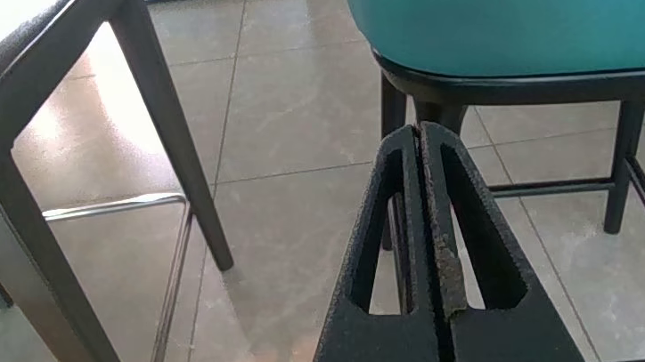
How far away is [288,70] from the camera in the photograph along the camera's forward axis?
153.3 cm

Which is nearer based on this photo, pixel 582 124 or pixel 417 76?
pixel 417 76

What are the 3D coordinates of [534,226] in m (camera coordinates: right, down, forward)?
(0.377, 0.081, 0.978)

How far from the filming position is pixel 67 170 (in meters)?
1.318

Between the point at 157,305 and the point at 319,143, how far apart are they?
1.591ft

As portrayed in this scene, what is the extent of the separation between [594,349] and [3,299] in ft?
3.107

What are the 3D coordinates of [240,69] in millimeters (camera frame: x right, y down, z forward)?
(-219, -305, 1566)

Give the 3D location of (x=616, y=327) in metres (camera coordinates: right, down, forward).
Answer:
(0.431, 0.216, 0.798)

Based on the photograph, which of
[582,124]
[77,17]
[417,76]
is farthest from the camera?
[582,124]

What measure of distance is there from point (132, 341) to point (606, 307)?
0.734 meters

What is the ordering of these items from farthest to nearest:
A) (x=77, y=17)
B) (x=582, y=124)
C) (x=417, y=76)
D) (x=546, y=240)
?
1. (x=582, y=124)
2. (x=546, y=240)
3. (x=77, y=17)
4. (x=417, y=76)

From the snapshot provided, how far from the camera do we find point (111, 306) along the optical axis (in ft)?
3.231

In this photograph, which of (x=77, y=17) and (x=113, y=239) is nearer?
(x=77, y=17)

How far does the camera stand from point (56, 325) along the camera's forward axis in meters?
0.481

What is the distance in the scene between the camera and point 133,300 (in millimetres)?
988

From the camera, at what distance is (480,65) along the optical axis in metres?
0.370

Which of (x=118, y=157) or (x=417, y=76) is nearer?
(x=417, y=76)

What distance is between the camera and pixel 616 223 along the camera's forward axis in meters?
0.916

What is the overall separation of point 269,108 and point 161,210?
38.4 centimetres

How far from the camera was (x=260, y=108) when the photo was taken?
140.0 centimetres

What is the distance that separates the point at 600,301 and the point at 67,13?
80.1 centimetres

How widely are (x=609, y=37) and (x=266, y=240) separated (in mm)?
792

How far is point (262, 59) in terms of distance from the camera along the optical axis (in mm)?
1597
